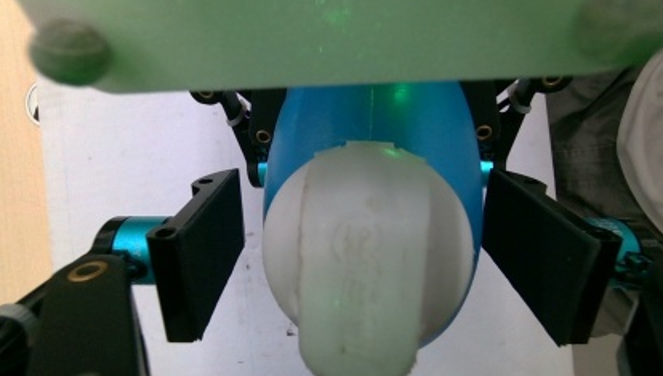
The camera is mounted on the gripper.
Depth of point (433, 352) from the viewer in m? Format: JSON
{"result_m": 0.324}
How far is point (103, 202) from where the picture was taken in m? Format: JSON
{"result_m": 0.355}
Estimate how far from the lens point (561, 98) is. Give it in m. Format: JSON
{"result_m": 0.370}
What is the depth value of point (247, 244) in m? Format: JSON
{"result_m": 0.341}
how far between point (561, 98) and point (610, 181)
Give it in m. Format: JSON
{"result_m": 0.102}
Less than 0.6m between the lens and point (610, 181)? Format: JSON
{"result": true}
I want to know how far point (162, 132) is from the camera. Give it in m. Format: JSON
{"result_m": 0.350}
